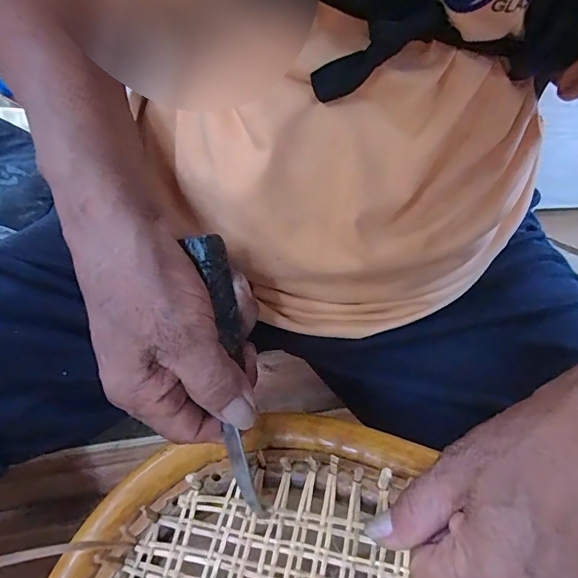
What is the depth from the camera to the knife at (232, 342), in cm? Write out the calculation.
Opposite edges: (200, 235), (262, 512)
Physical size parallel to the image plane ≈ 14.4 cm
Apparent size = √((262 − 200)² + (512 − 235)²) = 284 px
Focal length ≈ 430 px
Depth = focal length × physical size / apparent size = 430 × 14.4 / 284 = 21.8 cm
